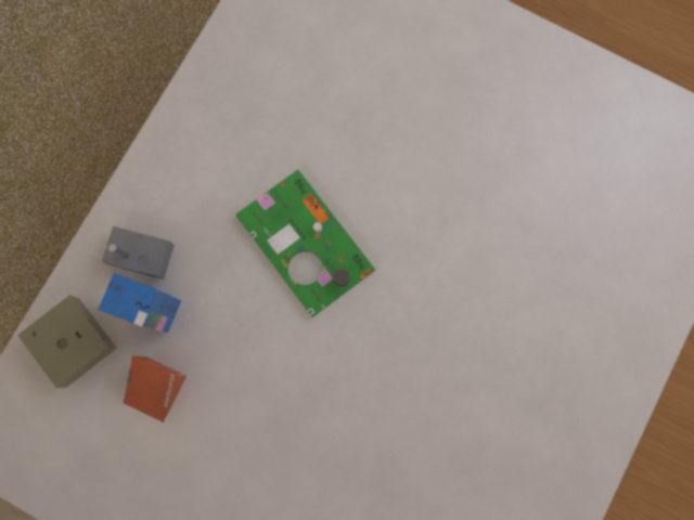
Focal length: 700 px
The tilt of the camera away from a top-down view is 9°.
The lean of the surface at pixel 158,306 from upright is 0°.
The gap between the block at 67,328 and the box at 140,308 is 4 centimetres.
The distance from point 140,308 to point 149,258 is 12 centimetres.
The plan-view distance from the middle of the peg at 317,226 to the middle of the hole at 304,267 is 5 centimetres.
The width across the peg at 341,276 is 2 centimetres.
